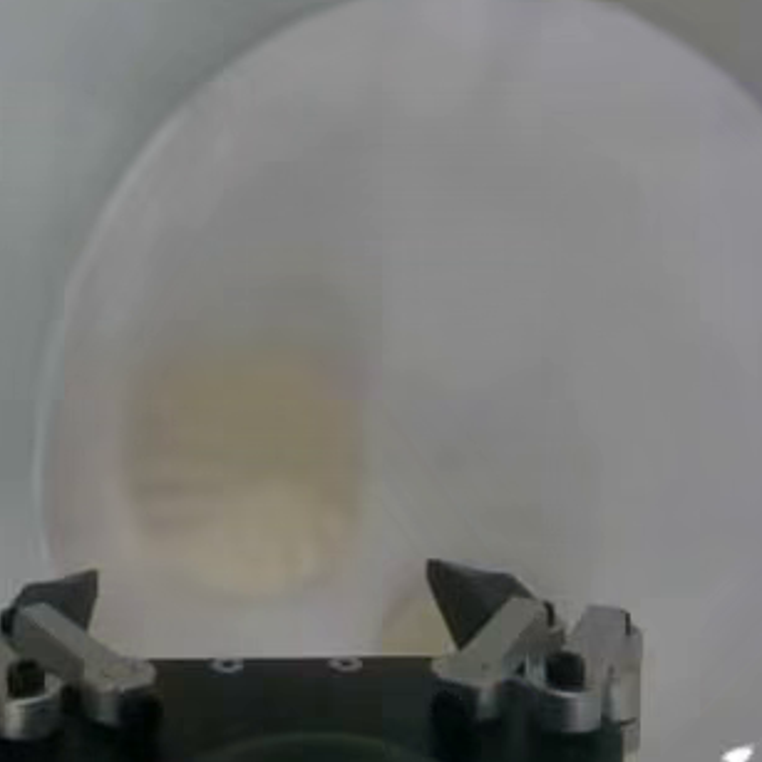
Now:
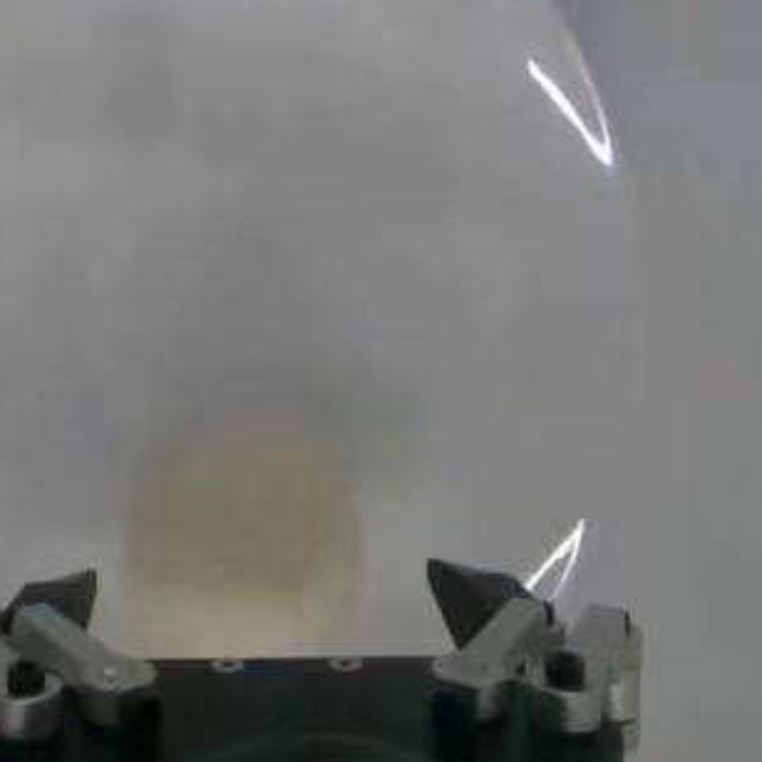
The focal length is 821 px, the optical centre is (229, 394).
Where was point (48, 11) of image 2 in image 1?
[356, 187]
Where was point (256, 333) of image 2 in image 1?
[509, 475]
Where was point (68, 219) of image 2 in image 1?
[356, 369]
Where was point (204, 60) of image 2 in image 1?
[485, 228]
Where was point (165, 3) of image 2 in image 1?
[456, 178]
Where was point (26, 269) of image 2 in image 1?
[317, 413]
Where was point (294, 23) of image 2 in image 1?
[568, 194]
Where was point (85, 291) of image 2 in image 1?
[365, 433]
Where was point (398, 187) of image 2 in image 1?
[650, 343]
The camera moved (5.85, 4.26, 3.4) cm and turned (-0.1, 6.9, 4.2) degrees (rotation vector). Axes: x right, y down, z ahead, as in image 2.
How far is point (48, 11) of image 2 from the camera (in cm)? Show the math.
In image 1: (356, 187)
Lens distortion: small
Corrected for the turn = (356, 187) rotated by (0.1, -6.9, -4.2) degrees = (241, 183)
Parallax in x = 241 - 48 = 193 px
Pixels from centre = 241 - 229 = 12 px
Depth = (focal length * move right - pixels from centre * move ahead) / parallax = (821 * 5.85 - 12 * 3.4) / 193 = (4802.85 - 40.8) / 193 = 4762.05 / 193 = 24.7 cm
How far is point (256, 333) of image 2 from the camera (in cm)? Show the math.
In image 1: (509, 475)
Lens distortion: small
Corrected for the turn = (509, 475) rotated by (0.1, -6.9, -4.2) degrees = (407, 454)
Parallax in x = 407 - 256 = 151 px
Pixels from centre = 407 - 229 = 178 px
Depth = (focal length * move right - pixels from centre * move ahead) / parallax = (821 * 5.85 - 178 * 3.4) / 151 = (4802.85 - 605.2) / 151 = 4197.65 / 151 = 27.8 cm
